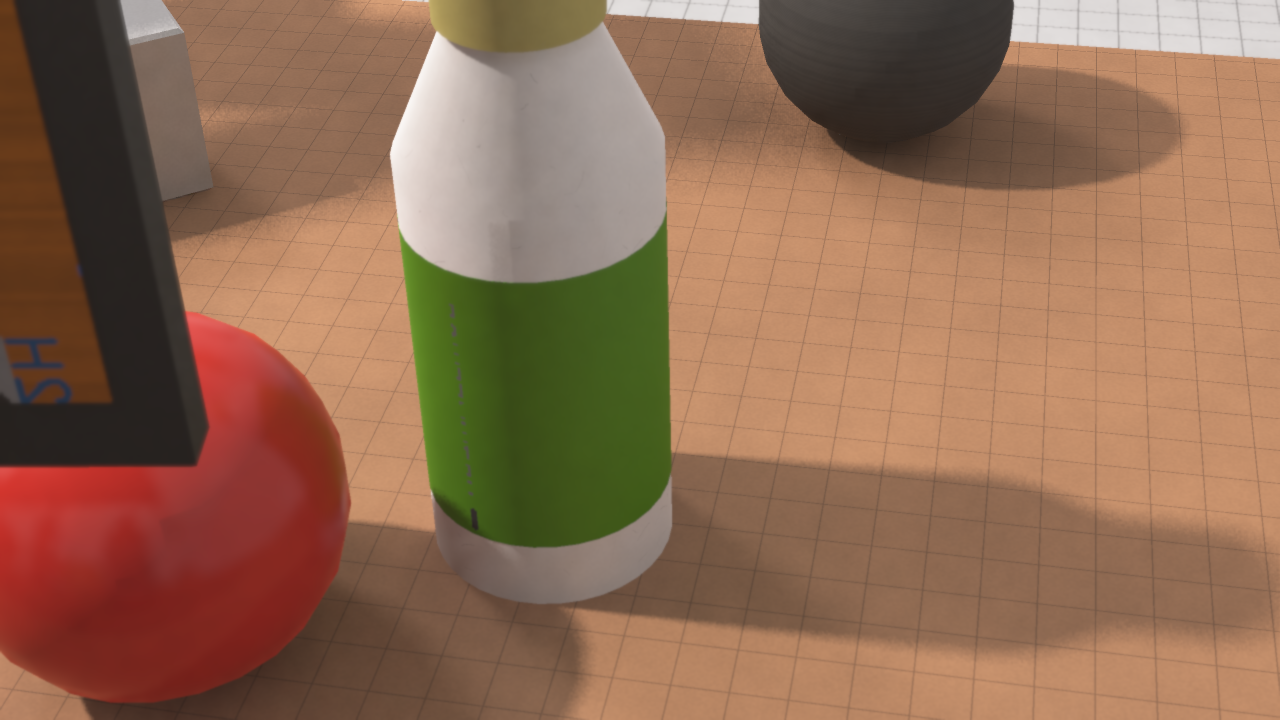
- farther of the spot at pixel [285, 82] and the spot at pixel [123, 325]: spot at pixel [285, 82]
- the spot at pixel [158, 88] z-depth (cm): 47.0
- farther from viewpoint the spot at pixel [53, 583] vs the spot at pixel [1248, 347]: spot at pixel [1248, 347]
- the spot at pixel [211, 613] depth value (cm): 31.5
